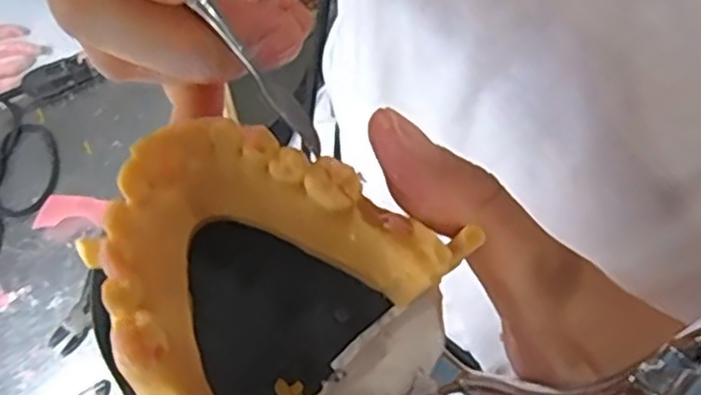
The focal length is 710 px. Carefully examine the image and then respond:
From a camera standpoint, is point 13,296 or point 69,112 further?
point 69,112

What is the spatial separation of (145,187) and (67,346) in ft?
1.58

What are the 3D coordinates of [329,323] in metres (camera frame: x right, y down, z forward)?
(-0.005, 0.029, 0.163)

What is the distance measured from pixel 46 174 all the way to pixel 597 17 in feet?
1.80

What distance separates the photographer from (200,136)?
15.2 centimetres

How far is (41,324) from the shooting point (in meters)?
0.58

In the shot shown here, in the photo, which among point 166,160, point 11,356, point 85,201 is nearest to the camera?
point 166,160

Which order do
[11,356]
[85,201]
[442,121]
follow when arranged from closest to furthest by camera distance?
[442,121] → [11,356] → [85,201]

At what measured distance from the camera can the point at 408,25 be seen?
10.72 inches

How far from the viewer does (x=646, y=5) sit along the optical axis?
20.5cm

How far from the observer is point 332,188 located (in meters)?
0.15

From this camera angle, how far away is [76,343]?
1.877 feet

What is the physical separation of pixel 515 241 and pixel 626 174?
0.272 ft

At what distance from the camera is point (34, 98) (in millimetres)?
670

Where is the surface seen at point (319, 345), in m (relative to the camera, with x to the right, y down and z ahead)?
(-0.007, 0.034, 0.161)

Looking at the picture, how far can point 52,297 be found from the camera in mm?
591

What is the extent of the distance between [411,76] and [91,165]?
446 millimetres

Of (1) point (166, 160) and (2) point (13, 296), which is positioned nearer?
(1) point (166, 160)

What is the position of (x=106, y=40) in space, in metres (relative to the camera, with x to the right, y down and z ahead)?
(-0.050, -0.032, 0.141)

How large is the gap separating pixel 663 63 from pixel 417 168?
0.10 meters

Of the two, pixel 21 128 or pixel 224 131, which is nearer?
pixel 224 131

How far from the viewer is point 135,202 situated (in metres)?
0.15
